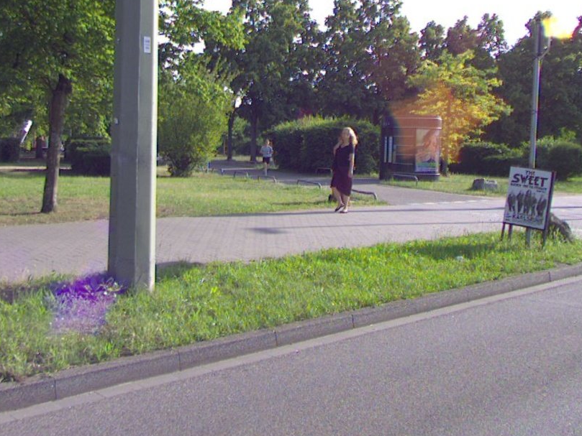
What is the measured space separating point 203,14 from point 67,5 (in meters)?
2.52

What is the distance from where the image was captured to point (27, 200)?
1486cm

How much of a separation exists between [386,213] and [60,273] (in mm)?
9054

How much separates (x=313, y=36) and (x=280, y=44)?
1149cm

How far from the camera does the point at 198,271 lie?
750cm

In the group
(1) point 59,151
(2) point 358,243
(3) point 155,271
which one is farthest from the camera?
(1) point 59,151

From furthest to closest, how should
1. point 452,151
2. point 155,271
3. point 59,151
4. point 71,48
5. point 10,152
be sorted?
point 452,151
point 10,152
point 59,151
point 71,48
point 155,271

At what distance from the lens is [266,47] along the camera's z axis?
47645mm

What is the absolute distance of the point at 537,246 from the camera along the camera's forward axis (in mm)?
11091

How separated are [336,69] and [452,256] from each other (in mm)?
43801

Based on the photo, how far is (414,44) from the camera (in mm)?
51963

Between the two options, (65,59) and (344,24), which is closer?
(65,59)

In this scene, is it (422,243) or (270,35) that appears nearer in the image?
(422,243)

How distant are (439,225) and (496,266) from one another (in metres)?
4.04

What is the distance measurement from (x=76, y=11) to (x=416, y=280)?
20.1 feet

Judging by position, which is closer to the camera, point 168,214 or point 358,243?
point 358,243

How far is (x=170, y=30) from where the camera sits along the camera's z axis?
41.7 feet

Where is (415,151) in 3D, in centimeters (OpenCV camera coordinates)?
(500, -263, 2989)

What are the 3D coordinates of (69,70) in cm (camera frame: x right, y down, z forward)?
(-340, -218, 1055)

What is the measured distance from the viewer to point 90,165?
27607 mm

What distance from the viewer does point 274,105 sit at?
48.1 m

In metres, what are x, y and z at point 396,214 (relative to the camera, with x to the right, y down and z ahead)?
(2.07, -0.09, 14.80)

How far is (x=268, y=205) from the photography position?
596 inches
